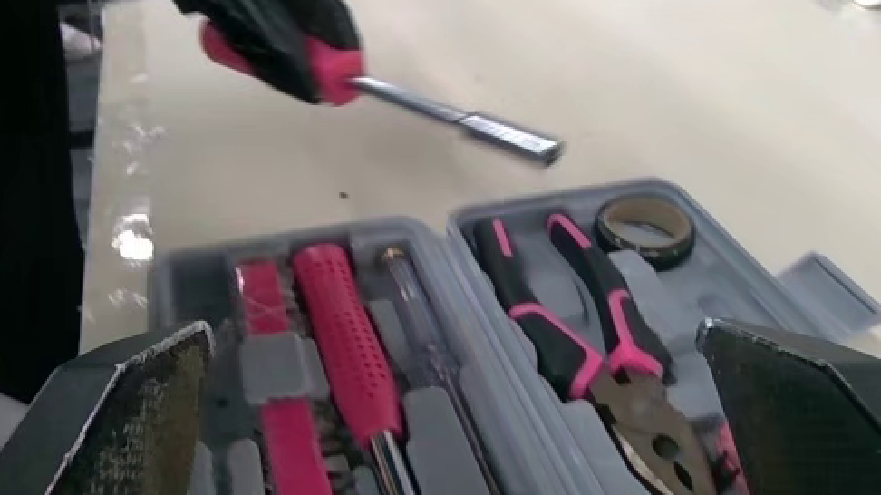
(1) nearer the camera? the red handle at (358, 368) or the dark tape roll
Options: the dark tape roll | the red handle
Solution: the red handle
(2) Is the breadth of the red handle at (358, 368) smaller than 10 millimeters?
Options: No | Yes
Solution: No
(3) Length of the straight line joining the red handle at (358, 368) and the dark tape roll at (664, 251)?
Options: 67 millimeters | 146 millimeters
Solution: 146 millimeters
